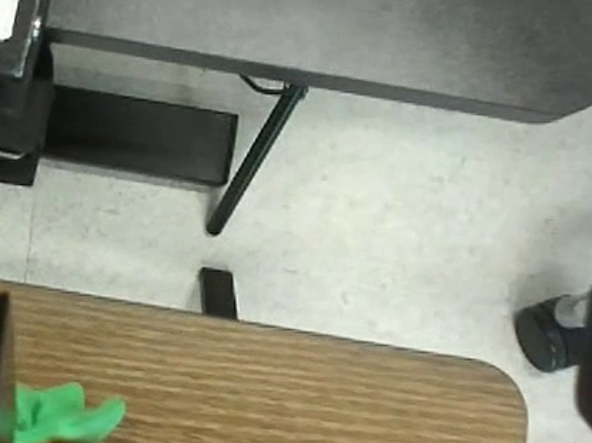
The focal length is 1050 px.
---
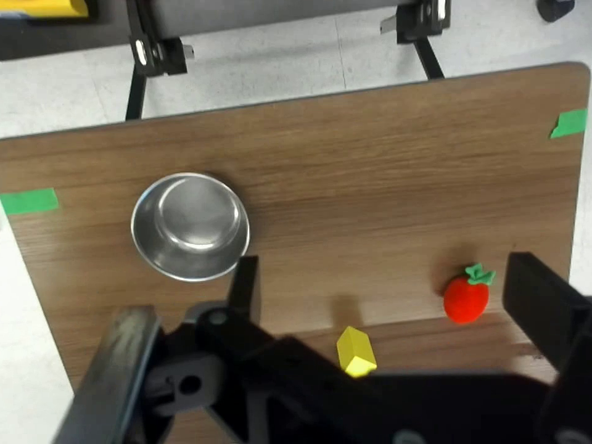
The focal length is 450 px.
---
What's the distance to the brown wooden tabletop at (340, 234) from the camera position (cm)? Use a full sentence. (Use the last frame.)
The distance between the lens and the brown wooden tabletop at (340, 234) is 52.3cm.
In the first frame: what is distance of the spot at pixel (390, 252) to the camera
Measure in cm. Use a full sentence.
The depth at the spot at pixel (390, 252) is 109.3cm.
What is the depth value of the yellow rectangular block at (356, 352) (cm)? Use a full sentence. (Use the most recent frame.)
The depth of the yellow rectangular block at (356, 352) is 51.8cm.
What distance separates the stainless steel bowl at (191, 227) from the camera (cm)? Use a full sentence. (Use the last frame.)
The stainless steel bowl at (191, 227) lies at roughly 51.4cm from the camera.
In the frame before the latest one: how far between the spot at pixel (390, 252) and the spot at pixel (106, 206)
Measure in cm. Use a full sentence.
The segment joining the spot at pixel (390, 252) and the spot at pixel (106, 206) has a length of 29.2cm.
